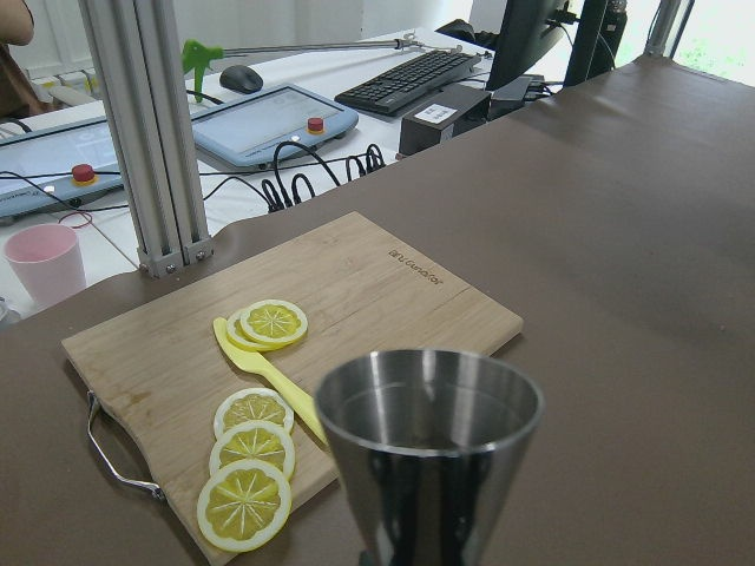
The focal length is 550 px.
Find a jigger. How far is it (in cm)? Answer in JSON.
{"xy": [428, 427], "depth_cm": 18.1}
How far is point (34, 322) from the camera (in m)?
0.488
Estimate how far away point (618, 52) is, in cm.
125.6
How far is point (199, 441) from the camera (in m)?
0.388
